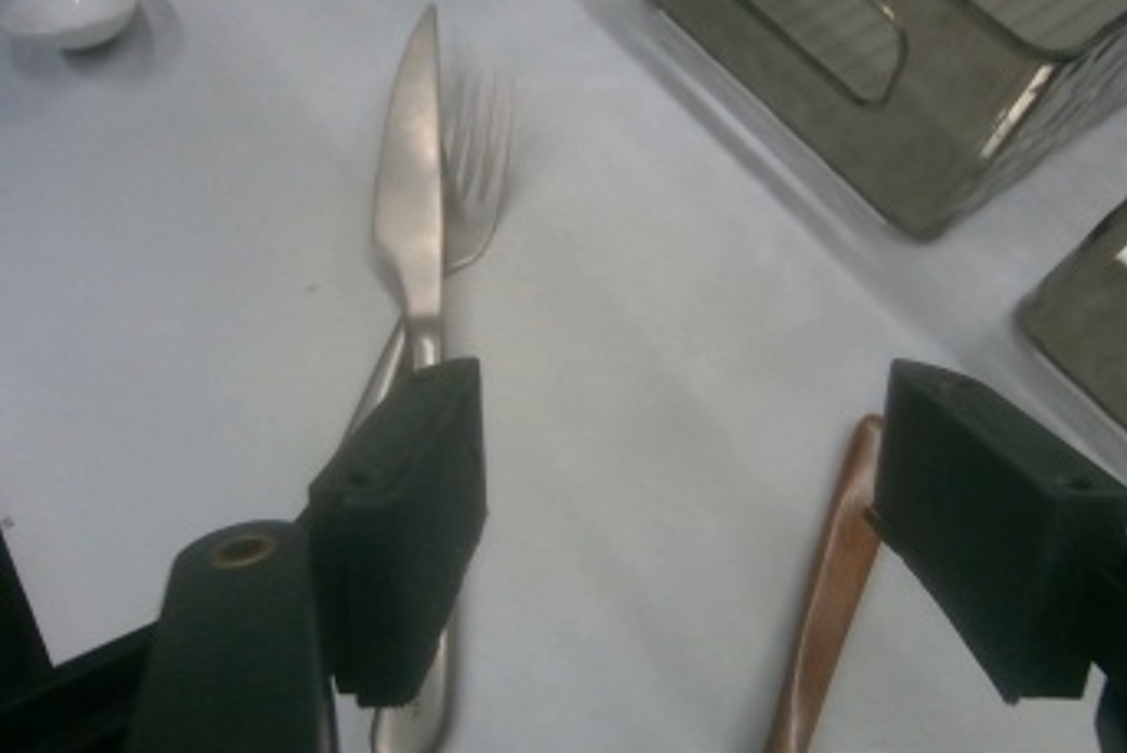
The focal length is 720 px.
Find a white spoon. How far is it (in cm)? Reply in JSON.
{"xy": [77, 1], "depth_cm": 24.8}
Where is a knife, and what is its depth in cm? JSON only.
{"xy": [418, 179], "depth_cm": 22.1}
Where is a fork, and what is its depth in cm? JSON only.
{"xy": [484, 136], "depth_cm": 24.5}
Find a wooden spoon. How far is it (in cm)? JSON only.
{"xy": [832, 606], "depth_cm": 17.6}
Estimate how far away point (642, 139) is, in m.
0.246
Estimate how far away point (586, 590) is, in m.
0.183
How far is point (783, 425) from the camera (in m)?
0.203
